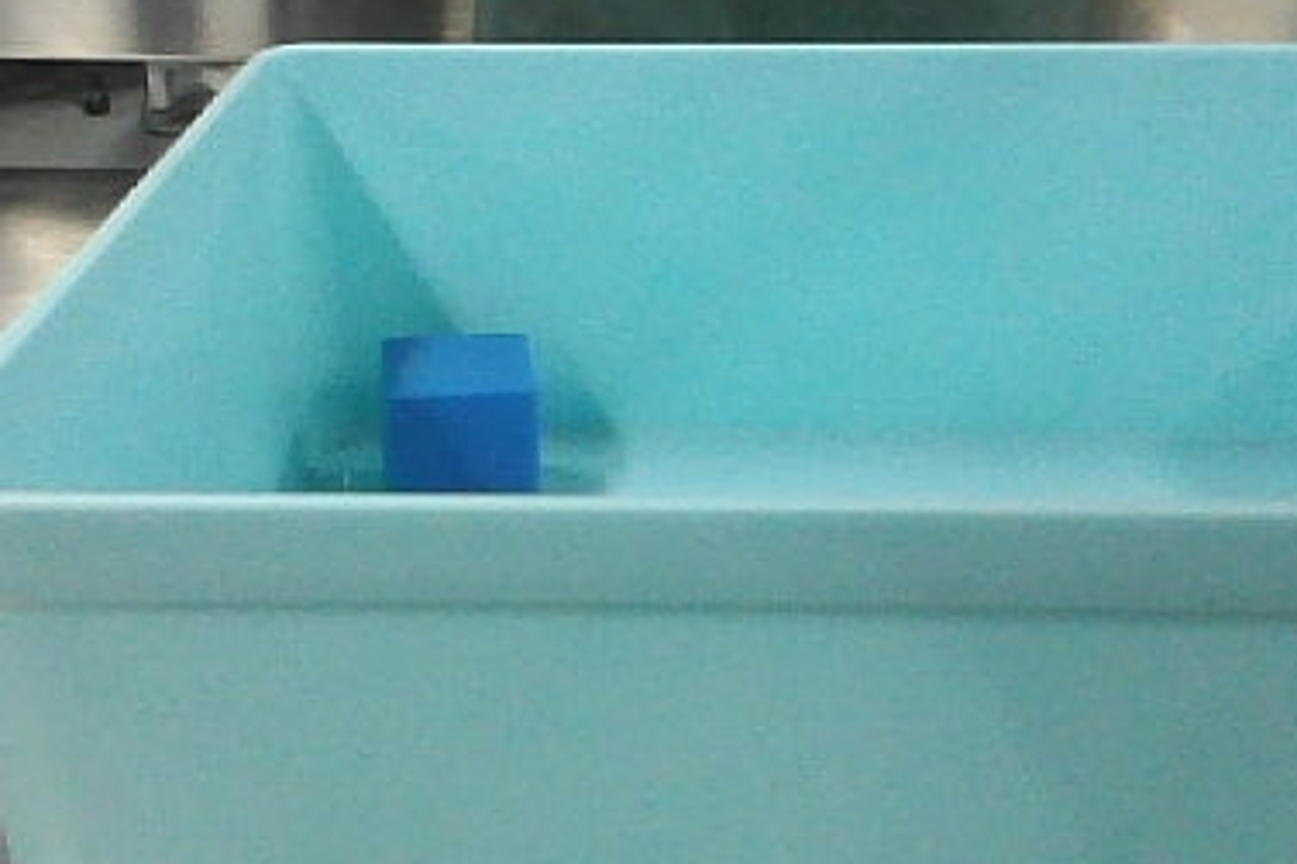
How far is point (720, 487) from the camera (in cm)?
41.1
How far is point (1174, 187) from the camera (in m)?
0.410
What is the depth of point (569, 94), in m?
0.410
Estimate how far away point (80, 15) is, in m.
0.633
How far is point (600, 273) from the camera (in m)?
0.423
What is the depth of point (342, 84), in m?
0.410
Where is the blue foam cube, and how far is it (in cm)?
(466, 411), 37.7 cm
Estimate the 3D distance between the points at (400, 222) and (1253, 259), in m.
0.210
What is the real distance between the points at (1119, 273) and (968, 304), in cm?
3.7
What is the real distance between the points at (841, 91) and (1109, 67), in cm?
6.4
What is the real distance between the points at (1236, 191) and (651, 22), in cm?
27.2
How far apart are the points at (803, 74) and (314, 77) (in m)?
0.117
